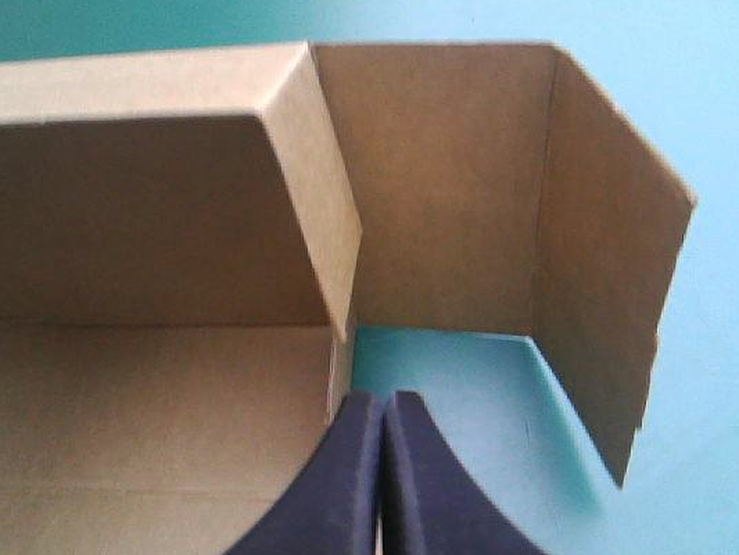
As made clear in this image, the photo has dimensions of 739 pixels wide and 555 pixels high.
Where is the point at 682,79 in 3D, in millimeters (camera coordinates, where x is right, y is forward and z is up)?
(225, 491, 142)

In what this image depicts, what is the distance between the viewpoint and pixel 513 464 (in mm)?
368

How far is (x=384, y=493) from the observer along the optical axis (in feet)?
0.339

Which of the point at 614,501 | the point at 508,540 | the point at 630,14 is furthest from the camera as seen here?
the point at 630,14

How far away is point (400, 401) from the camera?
0.372 ft

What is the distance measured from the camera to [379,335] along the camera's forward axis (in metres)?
0.420

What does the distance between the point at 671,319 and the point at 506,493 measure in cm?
14.1

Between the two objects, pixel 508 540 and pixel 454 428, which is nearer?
pixel 508 540

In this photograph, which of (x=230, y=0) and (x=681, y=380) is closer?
(x=681, y=380)

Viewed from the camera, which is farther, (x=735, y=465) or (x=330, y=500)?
(x=735, y=465)

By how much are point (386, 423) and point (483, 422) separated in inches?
11.38

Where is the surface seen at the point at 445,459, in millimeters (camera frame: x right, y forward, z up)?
(10, 94, -25)

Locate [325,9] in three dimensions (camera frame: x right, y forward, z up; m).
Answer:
(-0.038, 0.580, 0.229)

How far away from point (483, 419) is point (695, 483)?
10.9cm

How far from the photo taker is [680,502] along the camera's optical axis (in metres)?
0.346

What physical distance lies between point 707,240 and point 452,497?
0.392 m

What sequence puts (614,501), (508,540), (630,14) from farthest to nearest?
(630,14), (614,501), (508,540)

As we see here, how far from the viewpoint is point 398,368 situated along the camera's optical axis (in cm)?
40.6

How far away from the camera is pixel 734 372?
37.6 cm

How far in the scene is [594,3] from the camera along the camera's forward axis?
546 mm

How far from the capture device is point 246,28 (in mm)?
578

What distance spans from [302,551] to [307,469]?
0.017 meters

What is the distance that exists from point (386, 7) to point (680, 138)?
0.260 metres
